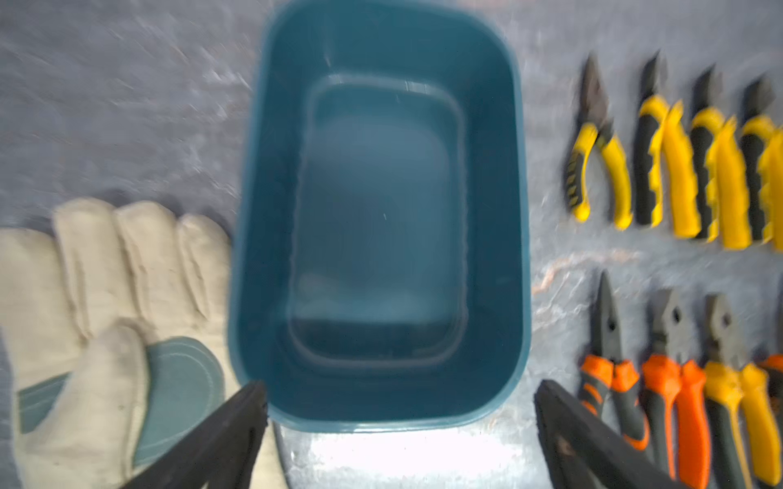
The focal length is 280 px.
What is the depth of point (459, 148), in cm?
23.8
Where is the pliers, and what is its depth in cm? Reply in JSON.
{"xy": [677, 170], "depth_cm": 26.2}
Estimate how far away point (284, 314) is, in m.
0.19
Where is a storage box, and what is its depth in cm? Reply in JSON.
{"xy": [272, 212], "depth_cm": 17.6}
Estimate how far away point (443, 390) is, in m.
0.18
